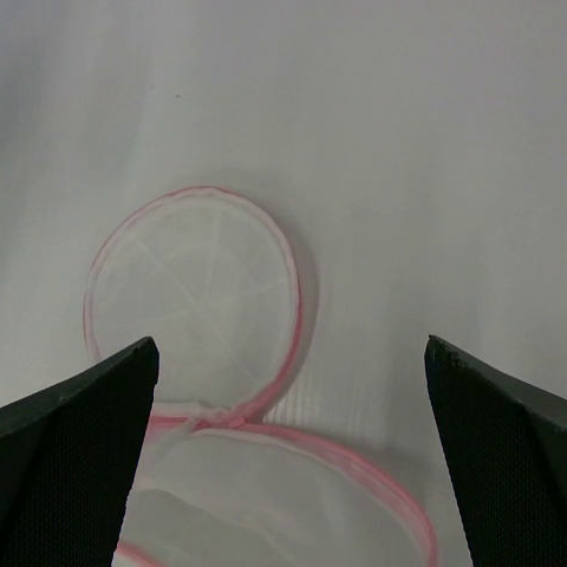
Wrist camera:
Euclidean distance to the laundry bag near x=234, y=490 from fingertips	12.2 centimeters
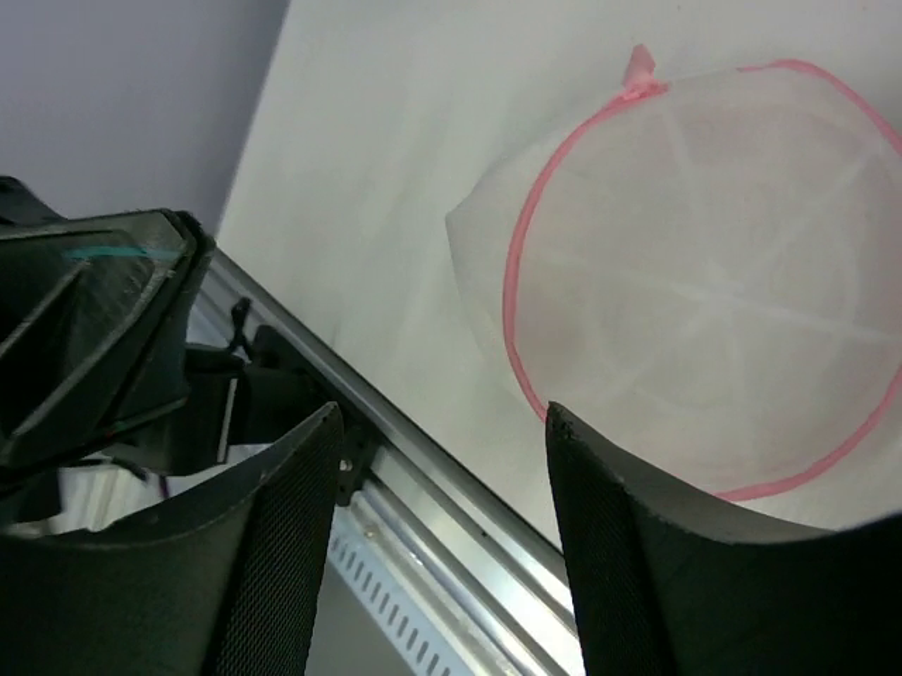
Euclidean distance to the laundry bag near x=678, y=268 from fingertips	18.3 centimeters
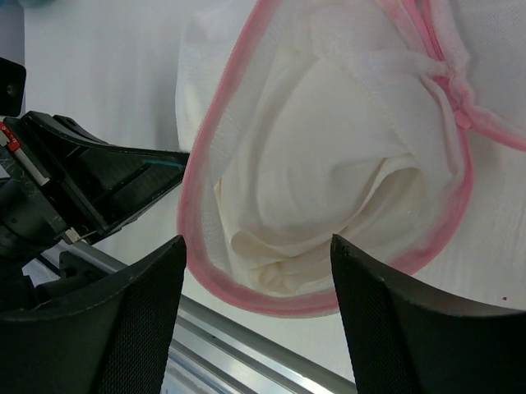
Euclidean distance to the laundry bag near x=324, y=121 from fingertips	9.3 centimeters
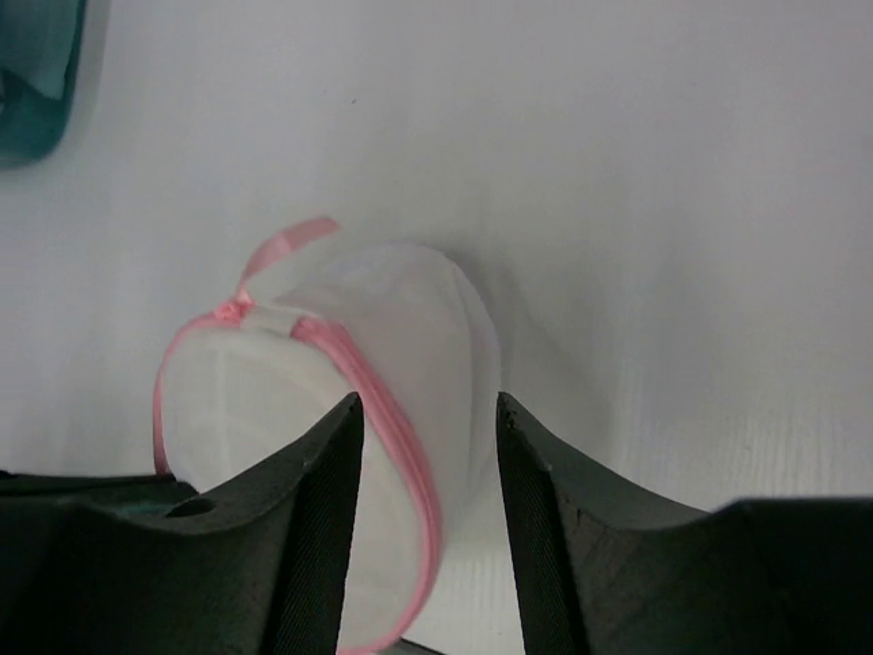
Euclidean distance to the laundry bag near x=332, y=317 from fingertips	7.5 centimeters
